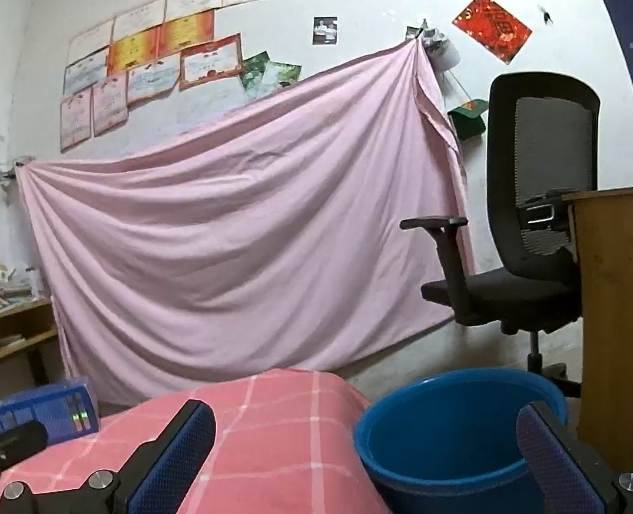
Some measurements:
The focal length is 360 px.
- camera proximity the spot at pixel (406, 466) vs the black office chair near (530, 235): The spot at pixel (406, 466).
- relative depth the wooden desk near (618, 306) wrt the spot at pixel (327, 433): 0.171 m.
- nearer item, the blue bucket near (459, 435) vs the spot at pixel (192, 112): The blue bucket near (459, 435).
